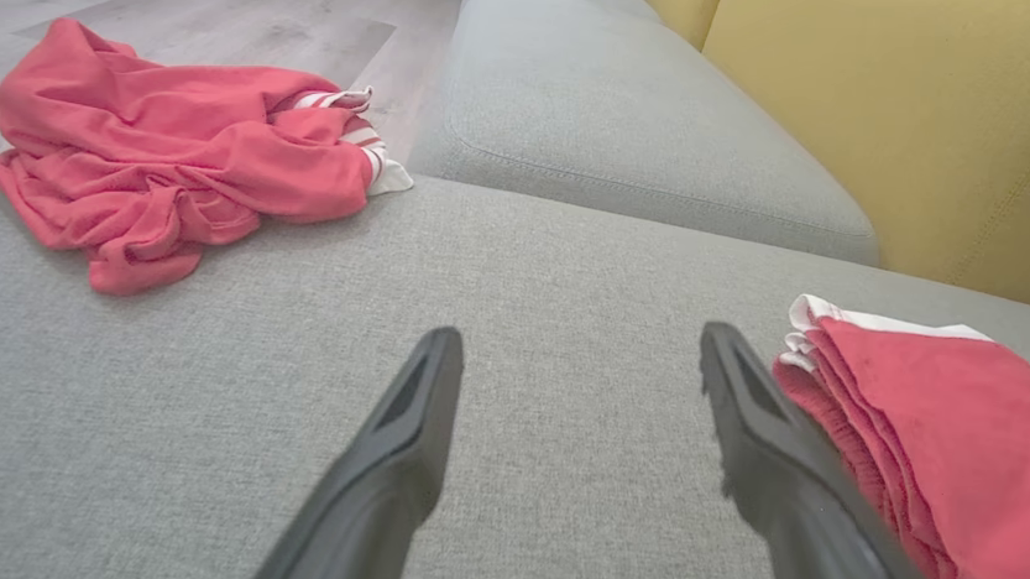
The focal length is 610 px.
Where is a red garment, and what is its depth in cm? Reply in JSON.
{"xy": [147, 167], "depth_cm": 28.5}
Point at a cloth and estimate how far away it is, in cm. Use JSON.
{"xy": [1009, 491], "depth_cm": 23.2}
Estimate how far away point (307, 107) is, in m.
0.396
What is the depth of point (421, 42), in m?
2.155
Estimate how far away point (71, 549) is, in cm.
17.3
